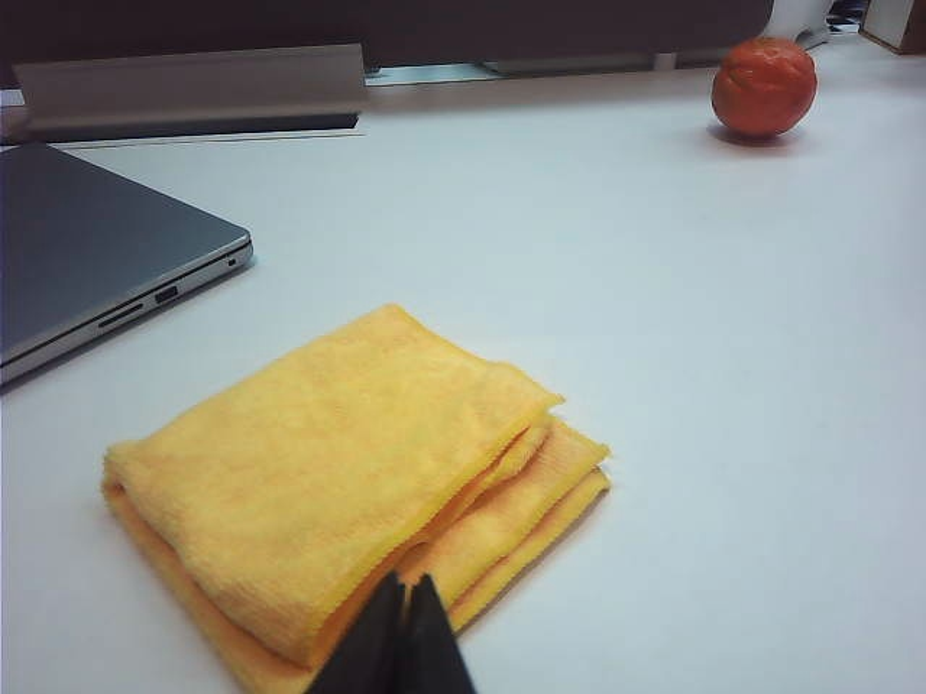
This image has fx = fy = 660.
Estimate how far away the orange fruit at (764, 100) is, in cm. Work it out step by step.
Physical size ≈ 7.3 cm
Edge pixels: (764, 38), (764, 136)
Size in pixels = 136 − 38 = 98 px
Distance = focal length × physical size / size in pixels = 660 × 7.3 / 98 = 49.2 cm
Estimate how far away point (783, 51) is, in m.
0.501
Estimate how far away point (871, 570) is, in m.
0.228
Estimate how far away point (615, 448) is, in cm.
28.0
